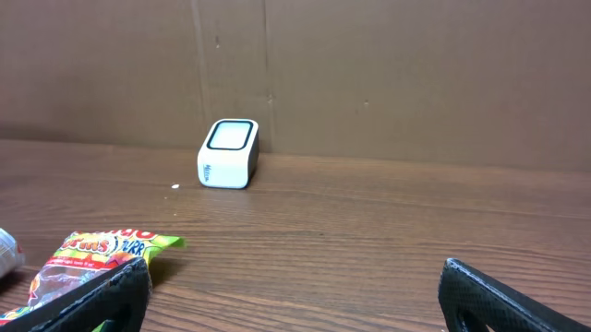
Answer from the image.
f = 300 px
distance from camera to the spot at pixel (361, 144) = 24.5 inches.
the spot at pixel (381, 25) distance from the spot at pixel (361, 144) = 8.9 inches.
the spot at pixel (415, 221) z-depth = 16.8 inches.
